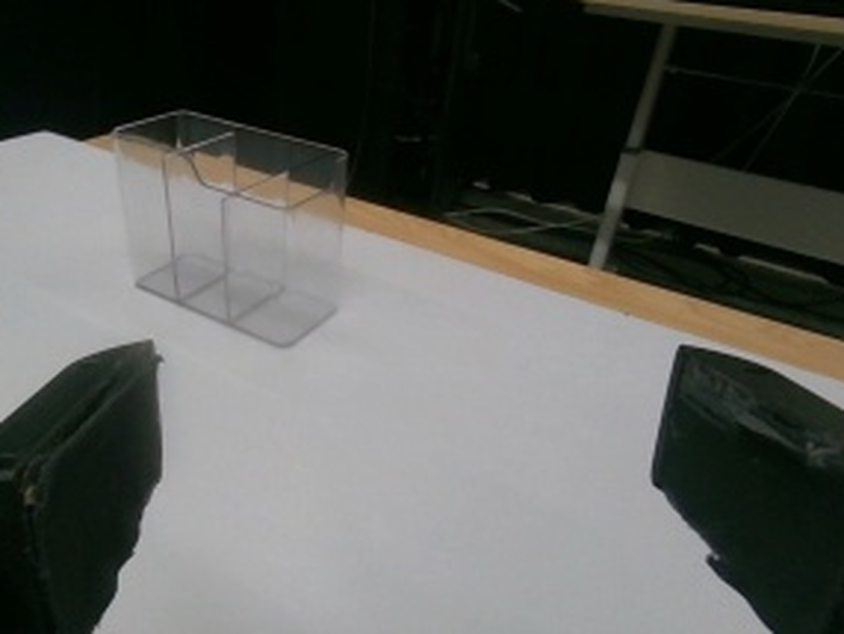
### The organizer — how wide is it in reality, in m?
0.132 meters

